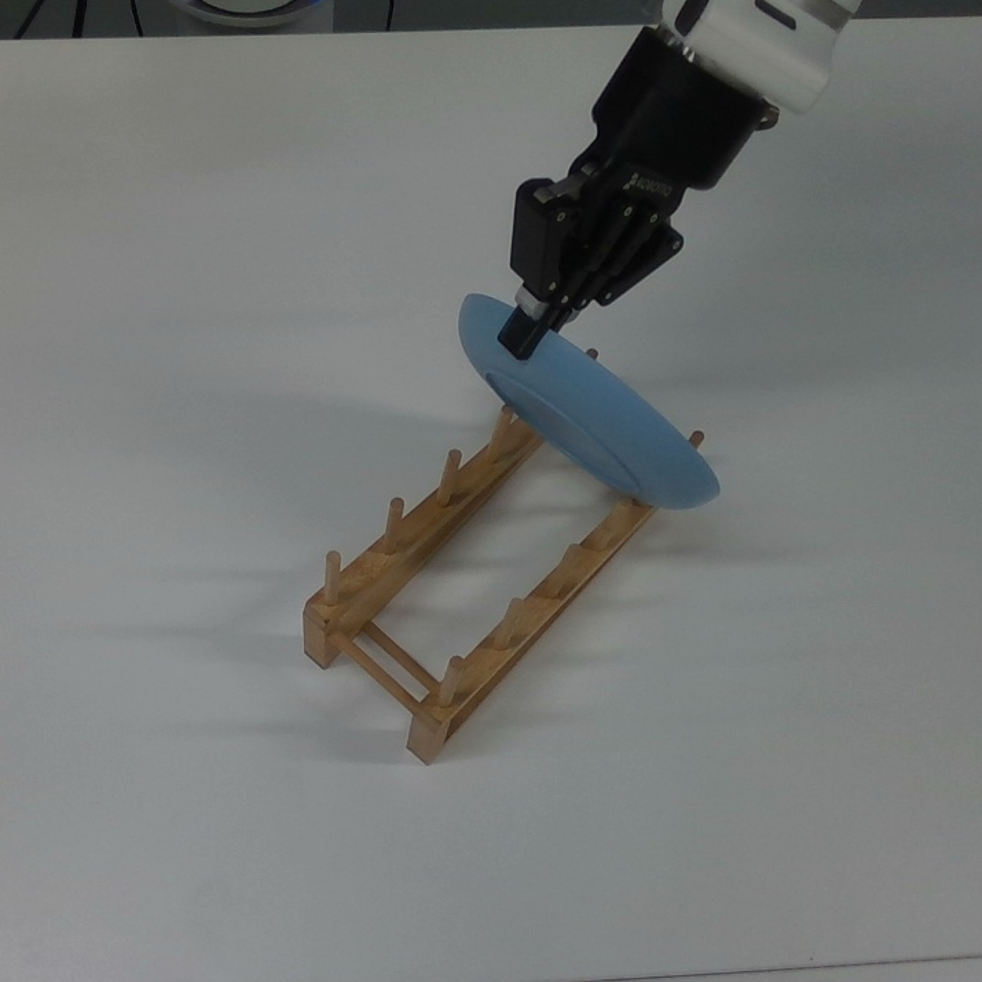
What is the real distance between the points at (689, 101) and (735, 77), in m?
0.024
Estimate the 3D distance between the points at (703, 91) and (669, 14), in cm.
3.9
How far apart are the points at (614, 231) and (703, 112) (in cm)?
7.5
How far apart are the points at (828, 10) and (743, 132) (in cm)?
6.6
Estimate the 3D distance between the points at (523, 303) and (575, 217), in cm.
5.8
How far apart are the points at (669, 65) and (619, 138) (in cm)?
4.0
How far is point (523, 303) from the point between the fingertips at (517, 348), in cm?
3.2
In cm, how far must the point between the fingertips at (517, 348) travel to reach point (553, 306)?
3.8
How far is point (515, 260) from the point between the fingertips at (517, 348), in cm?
6.0
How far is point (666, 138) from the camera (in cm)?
59.3
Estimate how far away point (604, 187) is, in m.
0.614
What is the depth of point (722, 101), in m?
0.583
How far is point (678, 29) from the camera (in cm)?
58.6
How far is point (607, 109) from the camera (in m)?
0.609
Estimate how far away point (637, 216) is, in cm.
64.5
